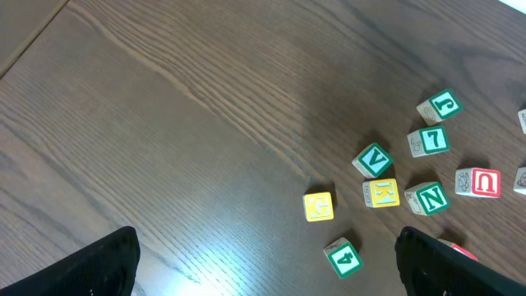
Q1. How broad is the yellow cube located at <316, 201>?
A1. ~3.1 centimetres

